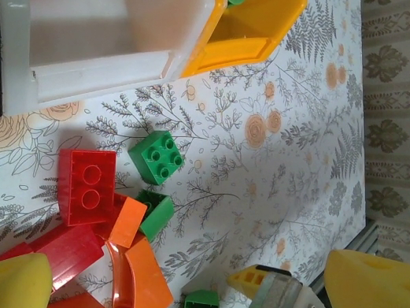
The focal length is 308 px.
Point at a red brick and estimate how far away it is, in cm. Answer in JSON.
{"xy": [86, 186], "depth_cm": 20.0}
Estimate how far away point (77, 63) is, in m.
0.165
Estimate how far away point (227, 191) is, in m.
0.324
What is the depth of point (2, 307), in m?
0.071
